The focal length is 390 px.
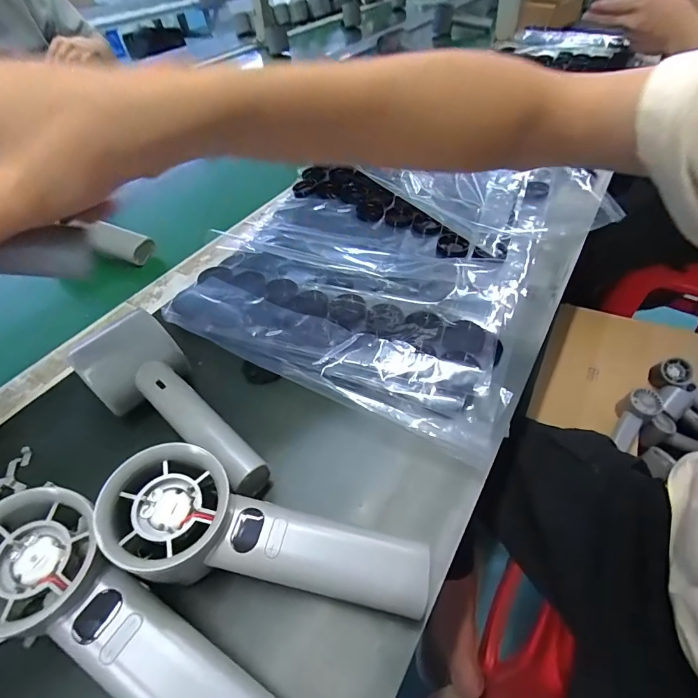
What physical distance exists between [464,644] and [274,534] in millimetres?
620

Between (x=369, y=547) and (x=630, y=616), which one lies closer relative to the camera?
(x=369, y=547)

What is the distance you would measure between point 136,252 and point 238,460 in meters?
0.286

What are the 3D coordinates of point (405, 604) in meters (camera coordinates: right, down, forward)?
(0.027, 0.122, 0.188)

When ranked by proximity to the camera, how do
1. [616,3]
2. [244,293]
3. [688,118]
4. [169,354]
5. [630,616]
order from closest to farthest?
[688,118]
[169,354]
[244,293]
[630,616]
[616,3]

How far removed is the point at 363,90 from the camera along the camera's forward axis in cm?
21.8

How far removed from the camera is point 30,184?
158mm

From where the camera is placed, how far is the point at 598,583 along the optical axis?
0.419m

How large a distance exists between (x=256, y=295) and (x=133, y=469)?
6.87 inches

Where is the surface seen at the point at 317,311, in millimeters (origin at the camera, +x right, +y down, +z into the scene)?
(-26, -31, 321)

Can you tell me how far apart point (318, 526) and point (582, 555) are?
0.385 metres

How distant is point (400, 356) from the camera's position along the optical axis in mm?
282

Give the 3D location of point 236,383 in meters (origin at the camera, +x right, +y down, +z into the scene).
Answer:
(-0.087, 0.026, 0.306)

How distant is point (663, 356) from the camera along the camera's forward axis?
771mm

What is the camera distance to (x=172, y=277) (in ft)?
1.274

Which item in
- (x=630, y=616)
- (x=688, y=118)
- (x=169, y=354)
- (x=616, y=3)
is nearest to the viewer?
(x=688, y=118)

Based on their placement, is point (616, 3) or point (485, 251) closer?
point (485, 251)

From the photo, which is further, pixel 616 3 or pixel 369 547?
pixel 616 3

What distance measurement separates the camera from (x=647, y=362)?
0.781 metres

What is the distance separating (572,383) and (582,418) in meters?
0.076

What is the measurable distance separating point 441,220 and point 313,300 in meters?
0.158

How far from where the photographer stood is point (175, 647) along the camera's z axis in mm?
174

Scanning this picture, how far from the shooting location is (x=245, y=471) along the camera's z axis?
0.223 meters
